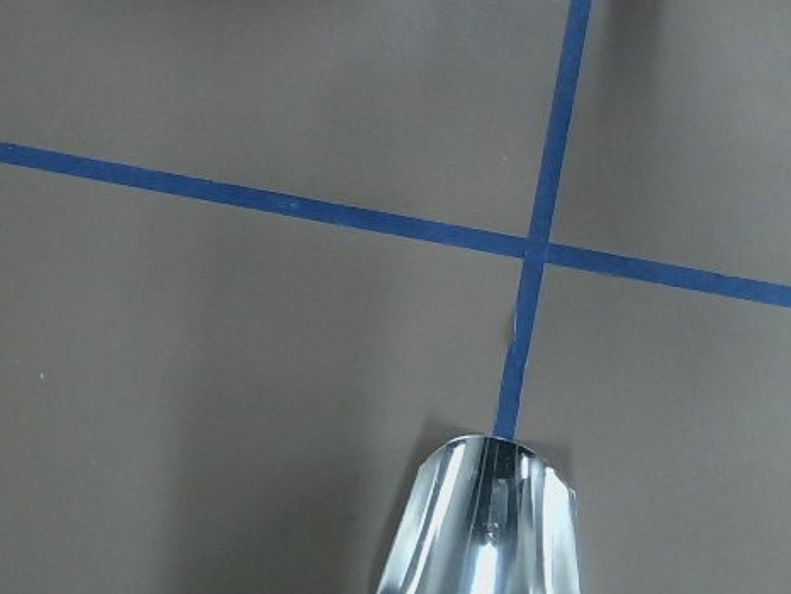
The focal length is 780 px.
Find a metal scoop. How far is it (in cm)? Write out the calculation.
Pixel: (486, 545)
Endpoints: (398, 532), (576, 532)
Apparent size = 576 - 398 = 178 px
Actual size ~ 7.9 cm
Depth = focal length * actual size / apparent size = 780 * 7.9 / 178 = 34.6 cm
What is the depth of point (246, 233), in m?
0.38
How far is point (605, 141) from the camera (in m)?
0.38
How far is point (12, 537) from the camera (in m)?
0.37
